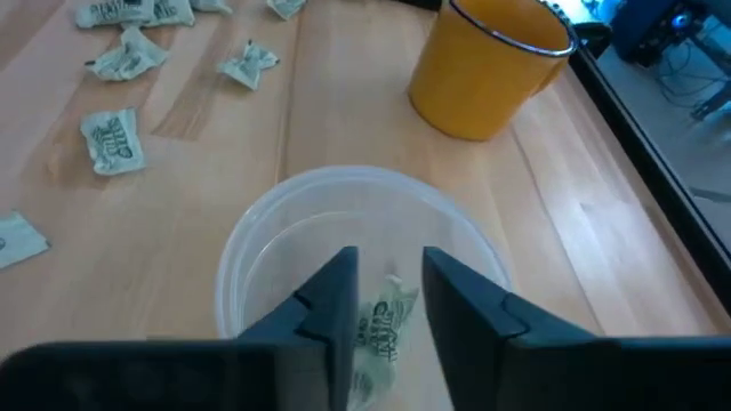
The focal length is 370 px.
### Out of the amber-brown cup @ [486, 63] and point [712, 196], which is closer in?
The amber-brown cup @ [486, 63].

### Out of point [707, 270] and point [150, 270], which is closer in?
Point [150, 270].

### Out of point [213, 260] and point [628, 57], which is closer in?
Point [213, 260].

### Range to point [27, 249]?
18 cm.

